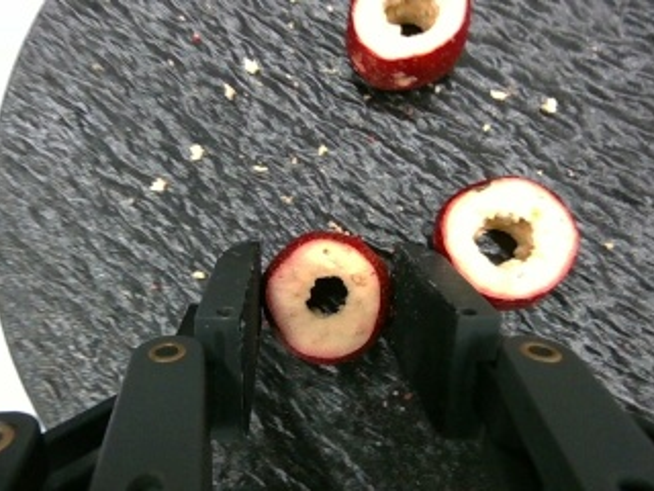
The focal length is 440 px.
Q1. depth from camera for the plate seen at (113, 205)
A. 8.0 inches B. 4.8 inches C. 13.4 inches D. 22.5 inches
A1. B

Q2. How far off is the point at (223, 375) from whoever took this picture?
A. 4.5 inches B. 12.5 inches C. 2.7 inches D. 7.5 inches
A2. C

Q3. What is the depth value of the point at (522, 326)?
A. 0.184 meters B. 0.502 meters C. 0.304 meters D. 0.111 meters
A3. D

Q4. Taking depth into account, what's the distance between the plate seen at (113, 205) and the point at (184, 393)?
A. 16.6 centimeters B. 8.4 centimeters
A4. B

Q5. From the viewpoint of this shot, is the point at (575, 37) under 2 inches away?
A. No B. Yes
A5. A

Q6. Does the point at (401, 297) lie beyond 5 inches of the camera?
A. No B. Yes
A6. A

